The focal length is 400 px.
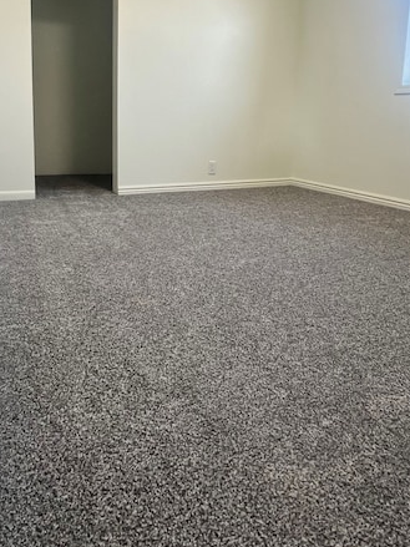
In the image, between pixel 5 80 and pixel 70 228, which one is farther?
pixel 5 80

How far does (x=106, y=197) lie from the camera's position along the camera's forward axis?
324 cm

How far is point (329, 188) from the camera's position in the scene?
11.9ft

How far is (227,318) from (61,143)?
3.79 metres

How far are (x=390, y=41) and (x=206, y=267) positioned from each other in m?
2.51

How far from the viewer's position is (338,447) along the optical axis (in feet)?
2.98

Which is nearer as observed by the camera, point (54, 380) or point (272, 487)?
point (272, 487)

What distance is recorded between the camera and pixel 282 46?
3491mm

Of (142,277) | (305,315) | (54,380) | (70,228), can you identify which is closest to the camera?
(54,380)

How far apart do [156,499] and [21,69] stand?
3.07 meters

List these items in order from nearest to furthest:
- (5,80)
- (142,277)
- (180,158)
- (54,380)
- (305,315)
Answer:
(54,380) < (305,315) < (142,277) < (5,80) < (180,158)

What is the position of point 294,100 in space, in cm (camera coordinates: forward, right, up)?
(374, 93, 181)

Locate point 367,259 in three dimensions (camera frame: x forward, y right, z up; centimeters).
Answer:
(194, 78, 10)

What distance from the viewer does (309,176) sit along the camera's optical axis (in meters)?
3.84

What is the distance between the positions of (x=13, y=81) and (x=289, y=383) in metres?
2.95

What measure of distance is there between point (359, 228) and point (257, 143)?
1705 millimetres

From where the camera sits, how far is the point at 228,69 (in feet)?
11.1

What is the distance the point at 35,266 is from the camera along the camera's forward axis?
69.3 inches

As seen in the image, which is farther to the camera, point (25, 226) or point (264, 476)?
point (25, 226)

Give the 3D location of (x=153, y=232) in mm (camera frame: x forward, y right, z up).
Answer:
(2299, -294, 273)

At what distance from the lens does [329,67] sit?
3.31 meters

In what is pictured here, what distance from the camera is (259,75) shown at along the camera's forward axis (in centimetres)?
351

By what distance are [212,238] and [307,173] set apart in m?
2.10
